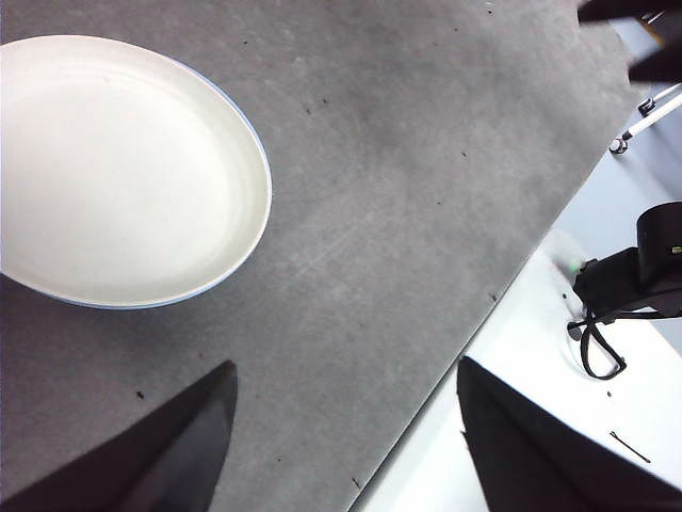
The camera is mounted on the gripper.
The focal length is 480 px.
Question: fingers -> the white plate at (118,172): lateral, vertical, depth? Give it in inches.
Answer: 6.1in left, 0.4in up, 8.7in forward.

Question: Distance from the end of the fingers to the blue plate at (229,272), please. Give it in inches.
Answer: 7.7in.

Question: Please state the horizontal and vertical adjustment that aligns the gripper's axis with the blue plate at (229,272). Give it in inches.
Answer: 3.0in left, 1.7in down.

